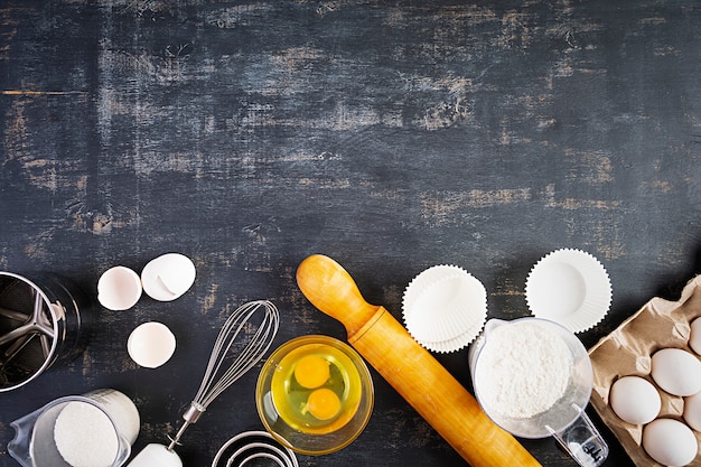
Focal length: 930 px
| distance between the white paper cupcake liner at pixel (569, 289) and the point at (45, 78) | 54.8 cm |
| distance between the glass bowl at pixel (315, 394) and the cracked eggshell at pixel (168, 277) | 17.7 cm |
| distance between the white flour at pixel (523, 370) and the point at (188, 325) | 32.0 cm |
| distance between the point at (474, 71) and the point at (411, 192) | 13.3 cm |
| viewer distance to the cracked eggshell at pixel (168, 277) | 87.5 cm |
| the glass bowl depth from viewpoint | 84.6 cm |
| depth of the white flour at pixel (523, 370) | 81.6 cm |
